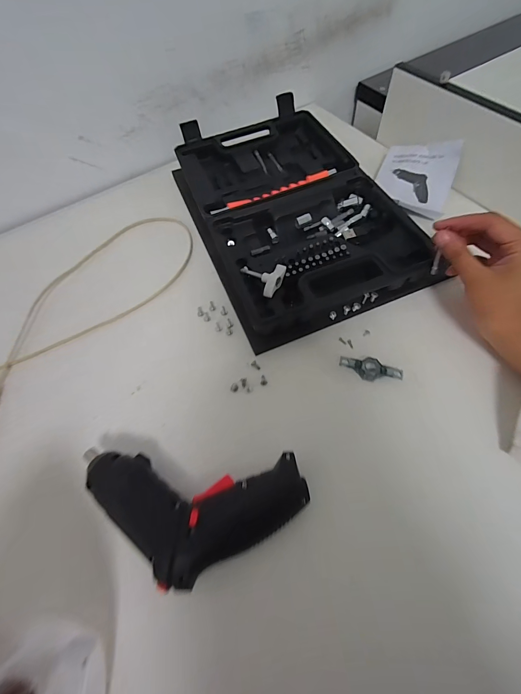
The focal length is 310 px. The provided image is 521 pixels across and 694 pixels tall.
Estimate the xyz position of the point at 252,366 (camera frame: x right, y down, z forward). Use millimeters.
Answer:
(-8, 20, 311)

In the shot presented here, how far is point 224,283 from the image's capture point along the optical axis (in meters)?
0.362

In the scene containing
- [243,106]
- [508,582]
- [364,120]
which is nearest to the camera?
[508,582]

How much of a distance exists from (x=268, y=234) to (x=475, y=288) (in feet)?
0.725

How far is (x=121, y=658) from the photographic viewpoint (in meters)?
0.215

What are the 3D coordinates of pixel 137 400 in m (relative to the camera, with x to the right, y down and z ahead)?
(-0.122, 0.053, 0.305)

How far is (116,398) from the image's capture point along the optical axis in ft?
1.015

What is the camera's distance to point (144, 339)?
0.342m

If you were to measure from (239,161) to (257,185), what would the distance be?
50mm

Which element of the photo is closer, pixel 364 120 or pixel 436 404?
pixel 436 404

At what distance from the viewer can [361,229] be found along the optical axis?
35.7cm

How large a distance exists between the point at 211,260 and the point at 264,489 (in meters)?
0.268

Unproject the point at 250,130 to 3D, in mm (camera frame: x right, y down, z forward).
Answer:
(-15, -317, 452)

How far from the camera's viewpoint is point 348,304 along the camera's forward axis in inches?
12.55

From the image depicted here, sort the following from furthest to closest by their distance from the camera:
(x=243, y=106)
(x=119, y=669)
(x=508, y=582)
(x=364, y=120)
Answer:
1. (x=364, y=120)
2. (x=243, y=106)
3. (x=508, y=582)
4. (x=119, y=669)

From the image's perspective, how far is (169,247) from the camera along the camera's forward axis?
397mm

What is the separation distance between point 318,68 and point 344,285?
446mm

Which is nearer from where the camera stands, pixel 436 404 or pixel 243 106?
pixel 436 404

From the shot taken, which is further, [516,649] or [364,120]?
[364,120]

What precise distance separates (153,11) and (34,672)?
85.0 centimetres

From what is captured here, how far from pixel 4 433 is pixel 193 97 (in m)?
0.489

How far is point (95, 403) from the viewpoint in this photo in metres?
0.308

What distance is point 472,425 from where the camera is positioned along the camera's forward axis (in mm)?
277
